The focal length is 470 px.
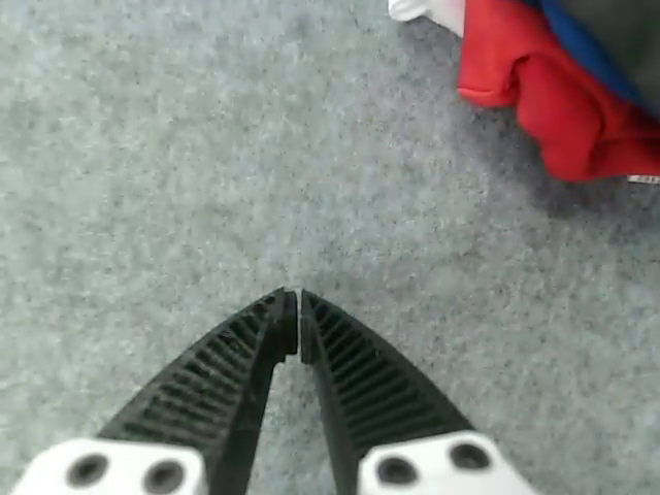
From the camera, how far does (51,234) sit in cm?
13.0

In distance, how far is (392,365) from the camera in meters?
0.099

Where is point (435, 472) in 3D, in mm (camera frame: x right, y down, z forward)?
(17, 35, 71)

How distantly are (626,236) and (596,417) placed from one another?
56mm

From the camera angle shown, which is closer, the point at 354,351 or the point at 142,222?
the point at 354,351

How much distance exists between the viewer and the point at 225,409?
87 mm

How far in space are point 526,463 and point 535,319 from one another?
4.2cm

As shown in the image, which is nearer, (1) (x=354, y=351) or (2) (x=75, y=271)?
(1) (x=354, y=351)

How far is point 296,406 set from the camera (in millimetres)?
133

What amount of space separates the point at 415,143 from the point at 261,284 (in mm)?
62

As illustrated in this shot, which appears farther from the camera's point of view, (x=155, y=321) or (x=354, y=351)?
(x=155, y=321)

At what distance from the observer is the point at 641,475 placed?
0.466 ft

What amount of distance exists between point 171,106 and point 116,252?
0.146 feet

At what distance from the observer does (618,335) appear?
0.474 ft

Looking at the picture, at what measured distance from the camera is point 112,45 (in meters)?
0.135

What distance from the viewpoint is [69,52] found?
13.4cm

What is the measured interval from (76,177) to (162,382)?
7.1 cm

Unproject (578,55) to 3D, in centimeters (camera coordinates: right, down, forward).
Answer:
(5.3, -3.9, 9.9)

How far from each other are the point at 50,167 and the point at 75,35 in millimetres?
39

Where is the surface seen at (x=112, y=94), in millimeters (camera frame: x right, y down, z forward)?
(-60, -42, 134)

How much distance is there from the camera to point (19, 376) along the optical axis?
12.7 cm
